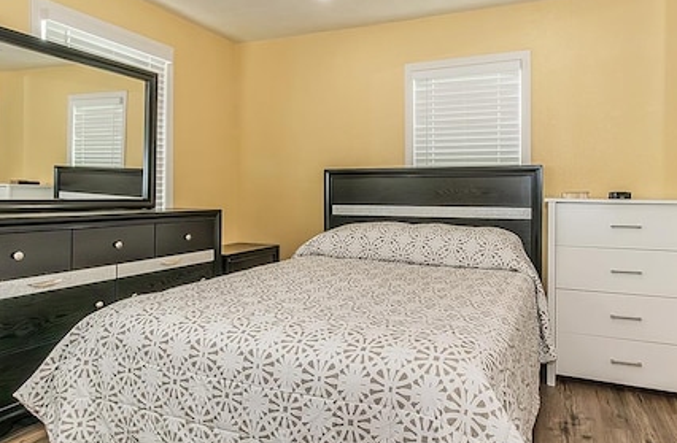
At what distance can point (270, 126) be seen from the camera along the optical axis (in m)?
4.17

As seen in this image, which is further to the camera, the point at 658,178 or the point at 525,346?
the point at 658,178

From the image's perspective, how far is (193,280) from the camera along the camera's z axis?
320cm

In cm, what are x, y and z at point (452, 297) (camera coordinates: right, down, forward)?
(48, 32, 198)

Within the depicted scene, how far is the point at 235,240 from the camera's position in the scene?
14.3 feet

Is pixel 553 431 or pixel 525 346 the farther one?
pixel 553 431

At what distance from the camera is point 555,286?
2.81 metres

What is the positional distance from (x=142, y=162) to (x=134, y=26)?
0.92 m

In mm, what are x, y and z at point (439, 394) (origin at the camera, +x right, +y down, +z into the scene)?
(262, 444, 1236)

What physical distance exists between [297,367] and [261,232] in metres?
2.93

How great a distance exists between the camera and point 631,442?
210 cm

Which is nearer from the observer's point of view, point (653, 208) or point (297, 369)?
point (297, 369)

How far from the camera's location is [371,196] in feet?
11.7

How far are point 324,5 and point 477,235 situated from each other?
1929 mm

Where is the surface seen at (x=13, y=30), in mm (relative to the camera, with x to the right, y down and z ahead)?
(-1683, -996, 2580)

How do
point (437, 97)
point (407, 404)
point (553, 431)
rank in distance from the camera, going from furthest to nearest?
point (437, 97), point (553, 431), point (407, 404)

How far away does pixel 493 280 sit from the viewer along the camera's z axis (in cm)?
236

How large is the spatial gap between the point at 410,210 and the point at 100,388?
2265 millimetres

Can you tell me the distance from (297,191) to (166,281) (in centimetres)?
144

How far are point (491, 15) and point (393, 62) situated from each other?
785mm

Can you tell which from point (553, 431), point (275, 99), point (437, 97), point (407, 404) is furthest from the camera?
point (275, 99)

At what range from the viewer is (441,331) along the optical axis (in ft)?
4.90

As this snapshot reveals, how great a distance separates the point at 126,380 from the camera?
1.69 m
